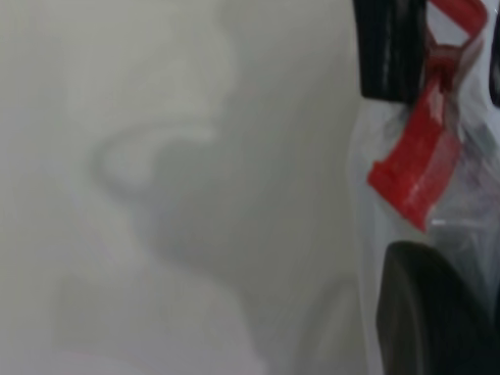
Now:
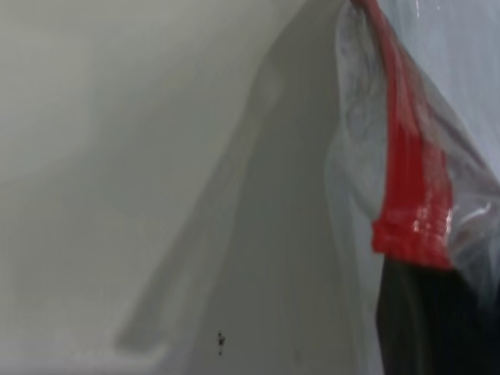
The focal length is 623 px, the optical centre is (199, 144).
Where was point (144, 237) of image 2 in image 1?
out of view
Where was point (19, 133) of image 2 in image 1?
out of view
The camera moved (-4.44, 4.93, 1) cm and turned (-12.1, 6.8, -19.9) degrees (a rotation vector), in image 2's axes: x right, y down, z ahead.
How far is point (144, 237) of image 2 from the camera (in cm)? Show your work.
In image 1: out of view, so can't triangulate
Estimated depth ≈ 21.9 cm
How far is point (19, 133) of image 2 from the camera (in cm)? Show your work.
In image 1: out of view, so can't triangulate
Estimated depth ≈ 22.8 cm
